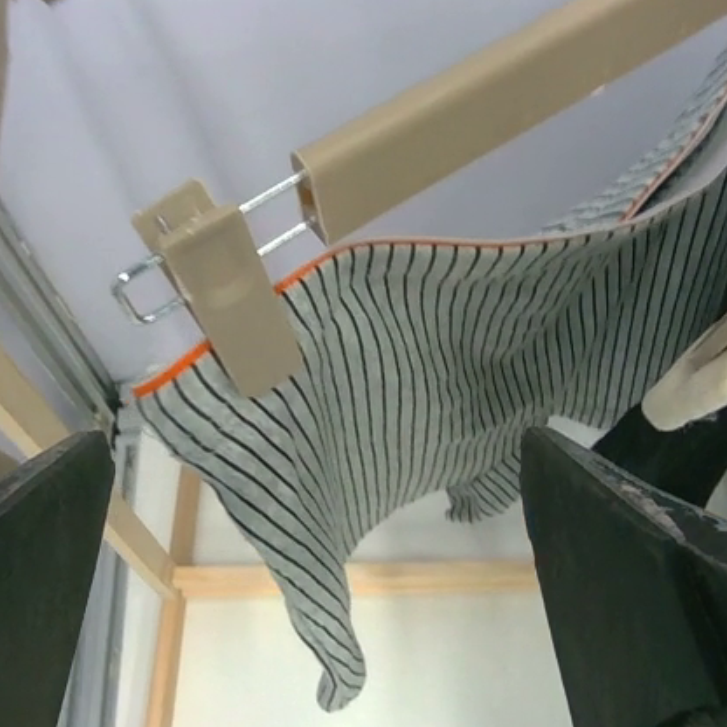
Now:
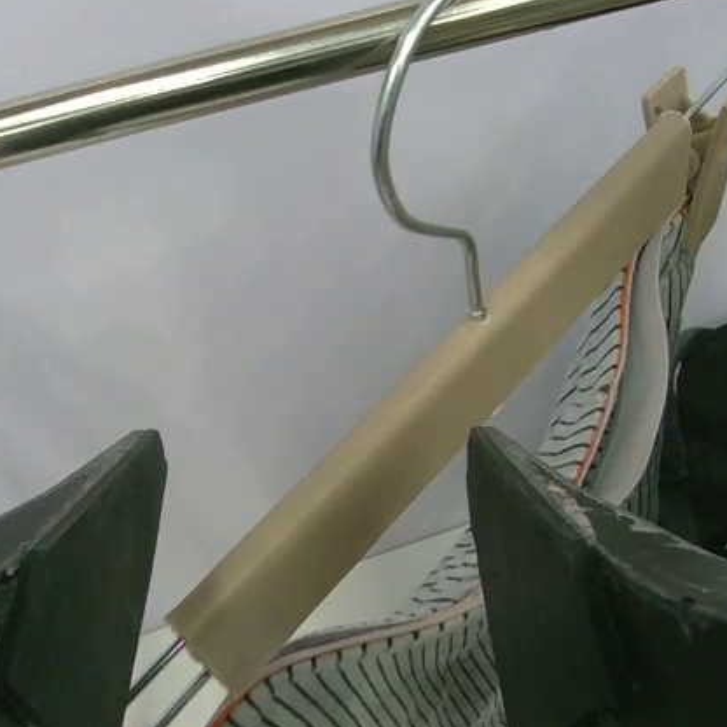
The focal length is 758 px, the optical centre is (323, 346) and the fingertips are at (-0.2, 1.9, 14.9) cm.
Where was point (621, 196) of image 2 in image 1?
out of view
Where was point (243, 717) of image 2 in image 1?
[328, 269]
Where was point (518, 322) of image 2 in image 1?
[645, 3]
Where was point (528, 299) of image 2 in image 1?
out of view
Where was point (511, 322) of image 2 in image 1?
[638, 1]
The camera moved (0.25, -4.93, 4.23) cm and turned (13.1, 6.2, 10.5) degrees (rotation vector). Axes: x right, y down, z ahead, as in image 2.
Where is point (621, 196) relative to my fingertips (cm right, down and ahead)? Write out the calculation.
Same point in image 1: out of view, so can't triangulate
Depth ≈ 19.9 cm
Right of the camera = (x - centre x) * depth / focal length = (621 - 323) * 19.9 / 758 = 7.8 cm
Down from the camera = (y - centre y) * depth / focal length = (196 - 346) * 19.9 / 758 = -3.9 cm
Offset = (right, down, depth) - fingertips = (7.8, -3.9, 19.9) - (-0.2, 1.9, 14.9) = (8.0, -5.8, 5.0) cm
Between the fingers? no
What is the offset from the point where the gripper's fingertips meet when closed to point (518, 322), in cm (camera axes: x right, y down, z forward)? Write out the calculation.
Same point in image 1: (645, 3)
Lens distortion: small
Without the rotation = (645, 3) rotated by (-13.1, -6.2, -10.5) degrees = (487, 163)
Disparity in y = 163 - 322 = -159 px
Pixels from centre = 163 - 346 = -183 px
Depth = (focal length * move down - pixels from centre * move ahead) / disparity = (758 * (-4.93) - (-183) * 4.23) / (-159) = (-3736.94 - (-774.09)) / (-159) = -2962.85 / (-159) = 18.6 cm
Right of the camera = (x - centre x) * depth / focal length = (518 - 323) * 18.6 / 758 = 4.8 cm
Down from the camera = (y - centre y) * depth / focal length = (322 - 346) * 18.6 / 758 = -0.6 cm
Offset = (right, down, depth) - fingertips = (4.8, -0.6, 18.6) - (-0.2, 1.9, 14.9) = (5.0, -2.5, 3.7) cm
Between the fingers? no
